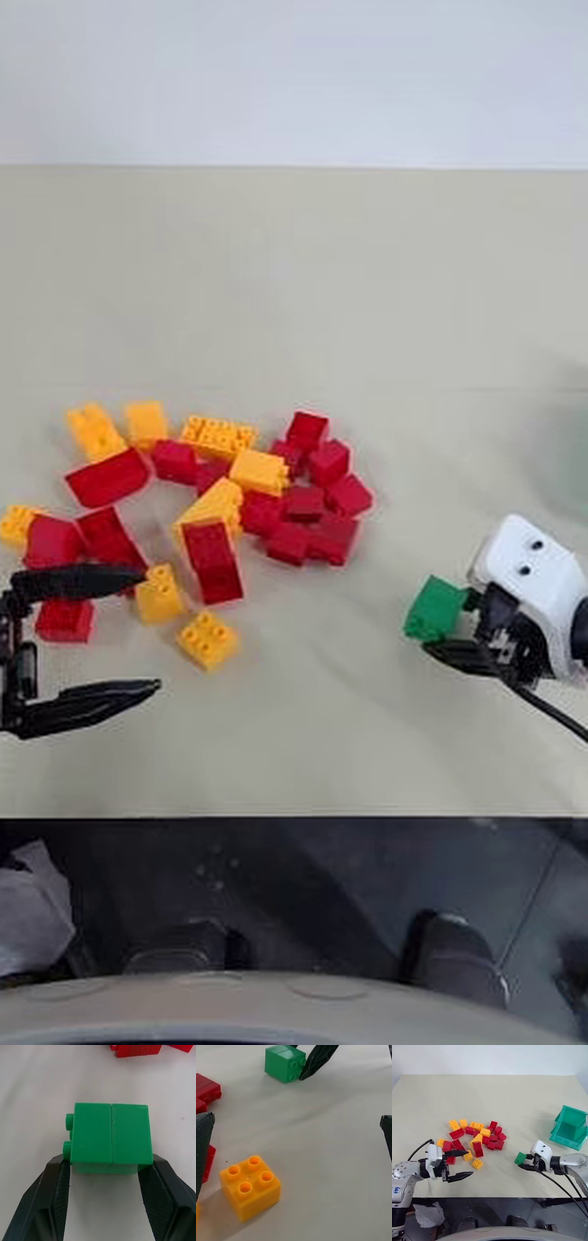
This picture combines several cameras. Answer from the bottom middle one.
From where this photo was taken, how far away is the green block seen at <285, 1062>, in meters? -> about 0.278 meters
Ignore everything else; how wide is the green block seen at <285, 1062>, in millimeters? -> about 48 millimeters
